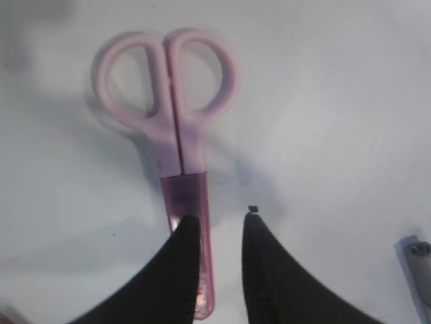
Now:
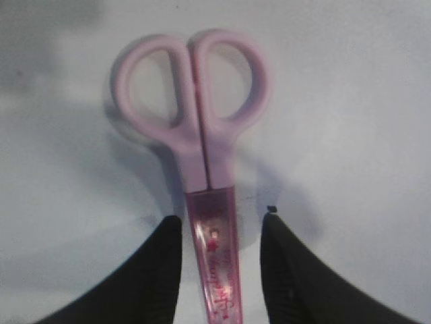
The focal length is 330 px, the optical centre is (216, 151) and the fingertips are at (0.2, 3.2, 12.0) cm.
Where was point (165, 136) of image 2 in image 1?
[142, 125]
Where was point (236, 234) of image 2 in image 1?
[208, 215]
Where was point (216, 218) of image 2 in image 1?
[189, 201]
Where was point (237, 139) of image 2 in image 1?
[208, 129]
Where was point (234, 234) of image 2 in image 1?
[205, 215]
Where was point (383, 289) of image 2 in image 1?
[340, 268]
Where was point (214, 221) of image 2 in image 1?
[187, 204]
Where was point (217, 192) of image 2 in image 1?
[190, 177]
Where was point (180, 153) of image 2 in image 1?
[155, 141]
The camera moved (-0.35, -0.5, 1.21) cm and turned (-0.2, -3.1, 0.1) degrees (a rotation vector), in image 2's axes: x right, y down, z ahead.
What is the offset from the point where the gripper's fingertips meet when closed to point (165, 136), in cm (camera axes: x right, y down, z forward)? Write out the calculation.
Match in image 1: (142, 125)
Lens distortion: small
Without the rotation = (142, 125) rotated by (0.2, 3.1, -0.1) degrees = (160, 124)
Parallax in y = 124 − 136 = -12 px
Pixels from centre = 124 − 151 = -27 px
Depth = (focal length × move down − pixels from centre × move ahead) / parallax = (330 × (-0.5) − (-27) × 1.21) / (-12) = (-165 − (-32.67)) / (-12) = -132.33 / (-12) = 11.0 cm
Right of the camera = (x − centre x) × depth / focal length = (165 − 216) × 11.0 / 330 = -1.7 cm
Down from the camera = (y − centre y) × depth / focal length = (136 − 151) × 11.0 / 330 = -0.5 cm
From the fingertips = (right, down, depth) − fingertips = (-1.7, -0.5, 11.0) − (0.2, 3.2, 12.0) = (-1.9, -3.7, -1.0) cm
Is that point where the fingertips would close? no
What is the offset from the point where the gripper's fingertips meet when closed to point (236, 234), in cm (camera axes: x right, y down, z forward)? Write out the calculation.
Match in image 1: (208, 215)
Lens distortion: small
Without the rotation = (208, 215) rotated by (0.2, 3.1, -0.1) degrees = (226, 214)
Parallax in y = 214 − 234 = -20 px
Pixels from centre = 214 − 151 = 63 px
Depth = (focal length × move down − pixels from centre × move ahead) / parallax = (330 × (-0.5) − 63 × 1.21) / (-20) = (-165 − 76.23) / (-20) = -241.23 / (-20) = 12.1 cm
Right of the camera = (x − centre x) × depth / focal length = (236 − 216) × 12.1 / 330 = 0.7 cm
Down from the camera = (y − centre y) × depth / focal length = (234 − 151) × 12.1 / 330 = 3.0 cm
From the fingertips = (right, down, depth) − fingertips = (0.7, 3.0, 12.1) − (0.2, 3.2, 12.0) = (0.5, -0.2, 0.1) cm
Is that point where the fingertips would close? yes
